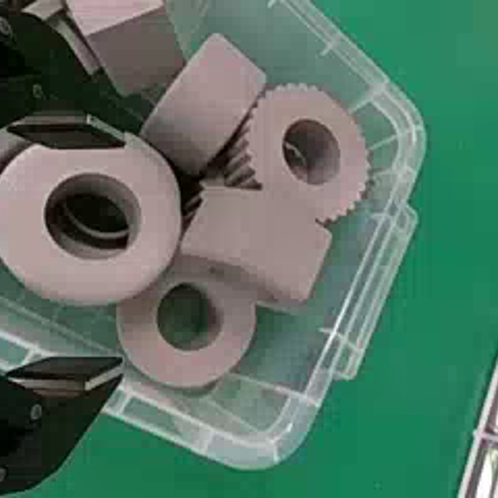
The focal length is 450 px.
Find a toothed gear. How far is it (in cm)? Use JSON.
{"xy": [297, 150], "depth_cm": 38.1}
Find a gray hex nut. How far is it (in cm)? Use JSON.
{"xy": [256, 235], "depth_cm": 26.0}
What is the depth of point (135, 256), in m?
0.26
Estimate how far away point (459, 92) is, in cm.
58.9
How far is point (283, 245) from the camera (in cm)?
26.7
